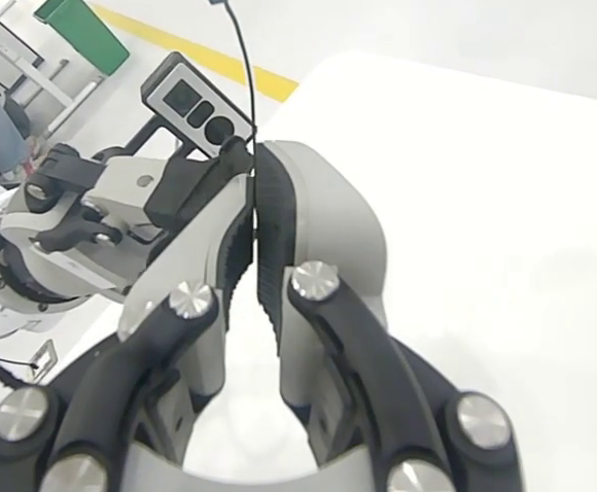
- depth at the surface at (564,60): 122.8 centimetres.
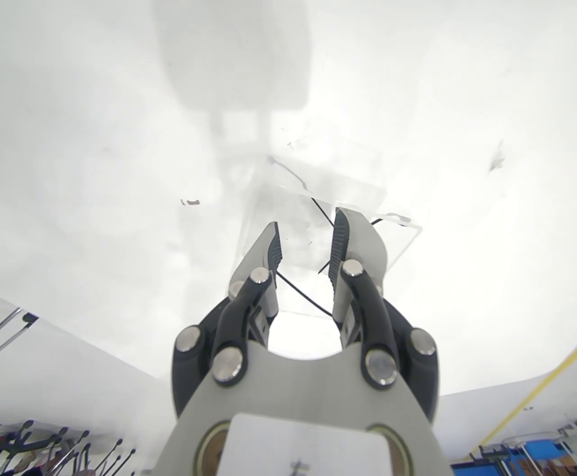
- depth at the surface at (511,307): 23.3 centimetres.
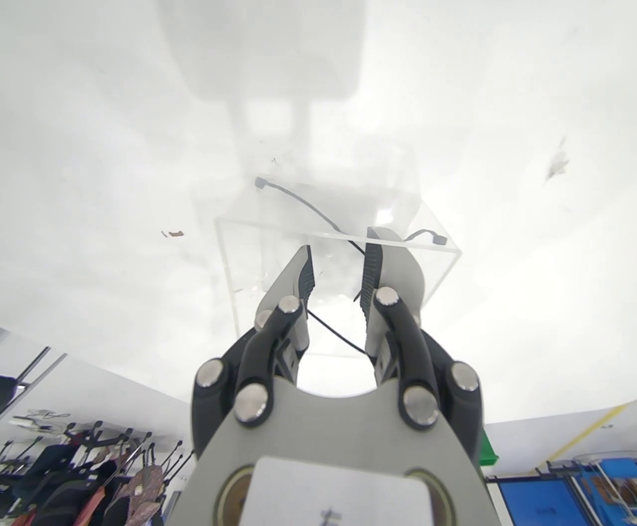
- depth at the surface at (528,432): 275.1 centimetres.
